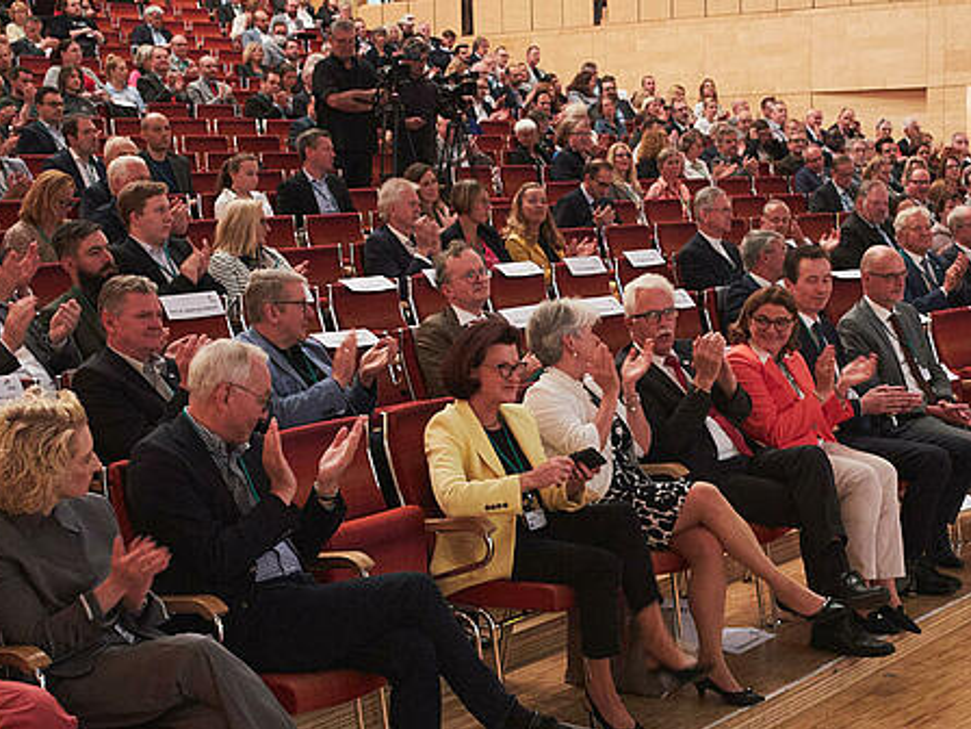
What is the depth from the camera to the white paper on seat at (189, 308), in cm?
438.7
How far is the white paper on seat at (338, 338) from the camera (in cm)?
426.6
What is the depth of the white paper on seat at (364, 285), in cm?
512.1
